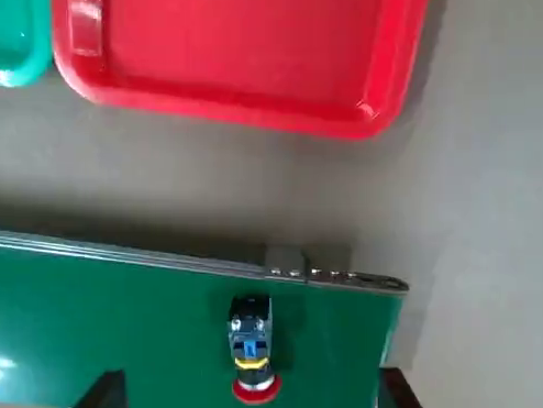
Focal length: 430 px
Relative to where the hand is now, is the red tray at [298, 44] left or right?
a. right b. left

a

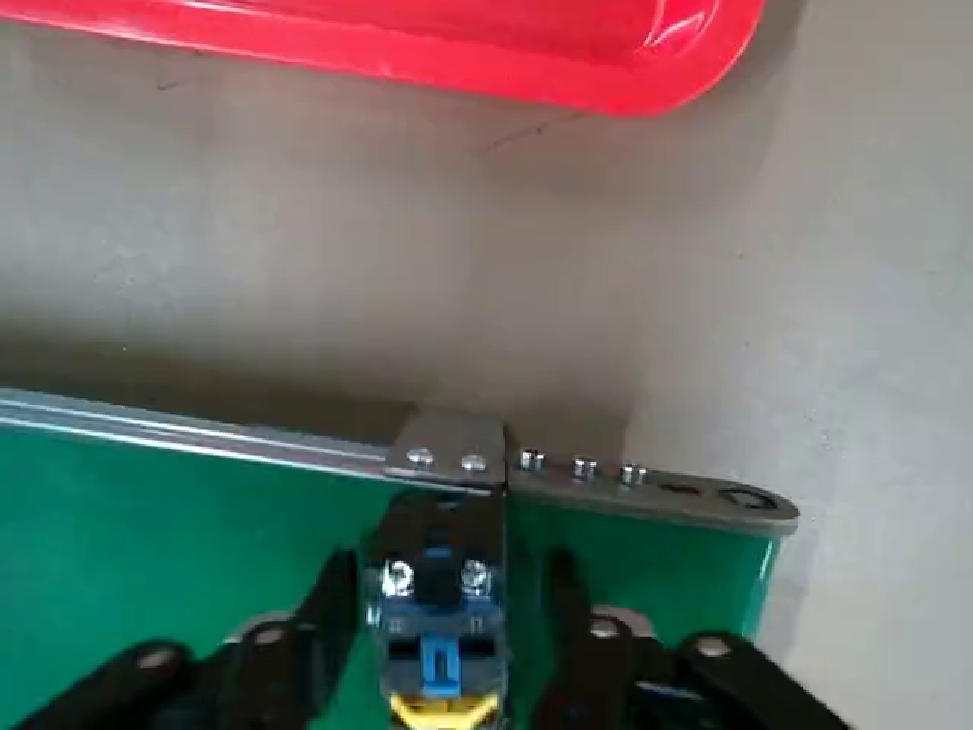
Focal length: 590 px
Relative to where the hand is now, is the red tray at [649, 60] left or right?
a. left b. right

b

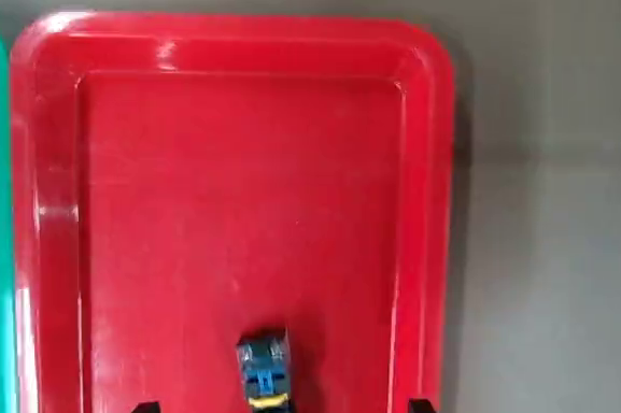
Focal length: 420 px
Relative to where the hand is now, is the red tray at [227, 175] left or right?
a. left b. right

a

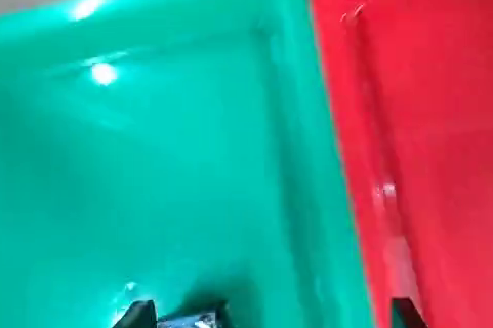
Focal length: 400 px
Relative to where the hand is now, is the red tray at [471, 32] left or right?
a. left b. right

b

